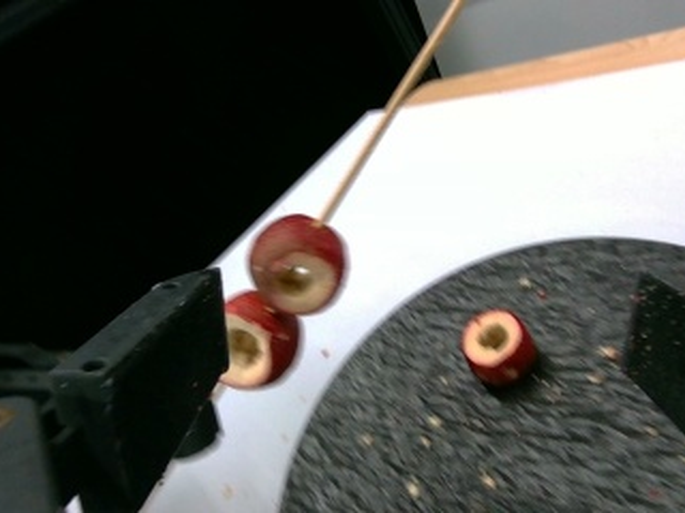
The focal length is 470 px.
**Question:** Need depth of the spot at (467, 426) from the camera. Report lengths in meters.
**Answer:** Somewhere near 0.189 m.

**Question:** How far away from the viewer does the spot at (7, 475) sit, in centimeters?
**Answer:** About 5.3 cm.

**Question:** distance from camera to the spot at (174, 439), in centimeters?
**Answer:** Around 7.6 cm.

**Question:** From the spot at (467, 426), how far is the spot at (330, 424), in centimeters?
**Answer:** 6.6 cm or so.

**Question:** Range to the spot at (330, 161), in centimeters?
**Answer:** I'd say 55.2 cm.

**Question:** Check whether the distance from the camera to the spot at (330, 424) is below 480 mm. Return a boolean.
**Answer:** True

